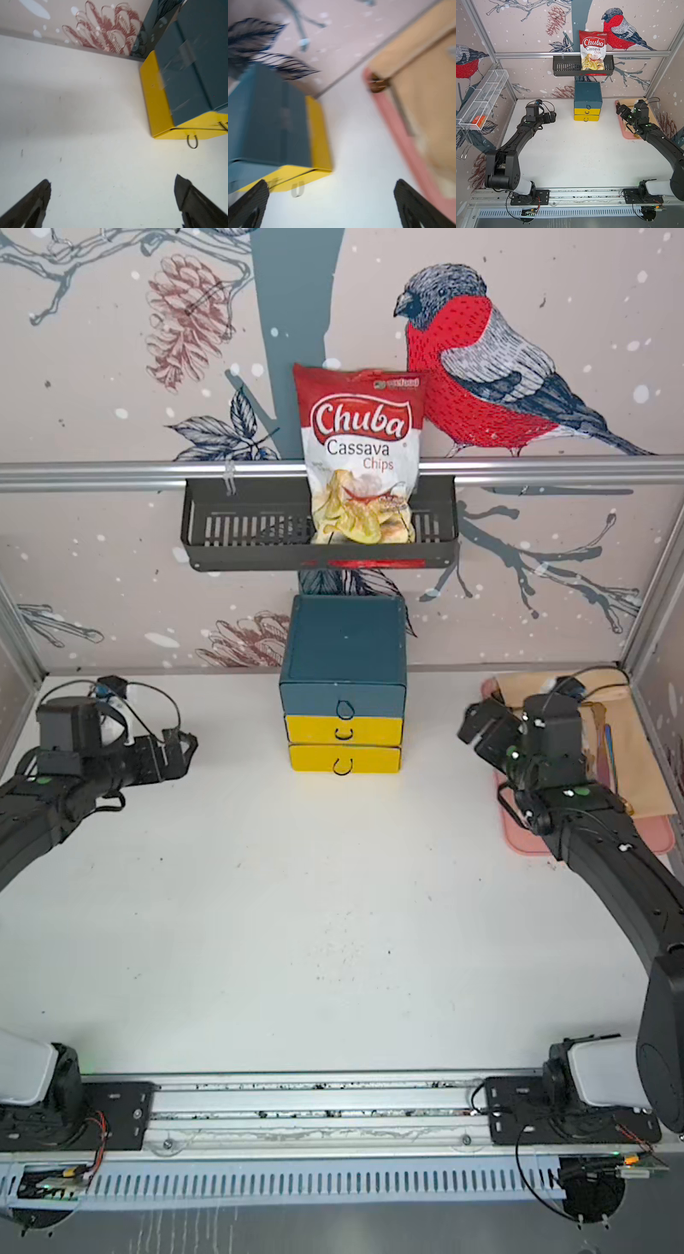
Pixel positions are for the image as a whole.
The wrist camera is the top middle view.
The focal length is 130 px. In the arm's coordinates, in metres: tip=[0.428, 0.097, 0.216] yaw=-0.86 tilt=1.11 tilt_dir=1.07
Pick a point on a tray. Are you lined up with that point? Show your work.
Tray: at (403, 128)
Going straight down, the gripper lands at: (393, 191)
Offset right in the picture ≈ 0.044 m
Offset up in the picture ≈ 0.105 m
Picture right, in the arm's axes = (cos(yaw), sin(yaw)) = (cos(-0.86), sin(-0.86)) = (0.652, -0.758)
Picture up, in the arm's axes = (-sin(yaw), cos(yaw)) = (0.758, 0.652)
Move = offset right × picture right + offset up × picture up = 0.044 × (0.652, -0.758) + 0.105 × (0.758, 0.652) = (0.108, 0.035) m
New position = tip + move = (0.428, 0.097) + (0.108, 0.035) = (0.536, 0.132) m
Length of the move = √(0.108² + 0.035²) = 0.114 m
Lined up (within 0.02 m)? 0.114 ≥ 0.02, so no
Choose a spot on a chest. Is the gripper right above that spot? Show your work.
Chest: at (269, 122)
Going straight down, the gripper lands at: (393, 191)
Offset right in the picture ≈ -0.146 m
Offset up in the picture ≈ 0.098 m
Picture right, in the arm's axes = (cos(yaw), sin(yaw)) = (cos(-0.86), sin(-0.86)) = (0.652, -0.758)
Picture up, in the arm's axes = (-sin(yaw), cos(yaw)) = (0.758, 0.652)
Move = offset right × picture right + offset up × picture up = -0.146 × (0.652, -0.758) + 0.098 × (0.758, 0.652) = (-0.021, 0.175) m
New position = tip + move = (0.428, 0.097) + (-0.021, 0.175) = (0.407, 0.272) m
Length of the move = √((-0.021)² + 0.175²) = 0.176 m
Lined up (within 0.02 m)? 0.176 ≥ 0.02, so no
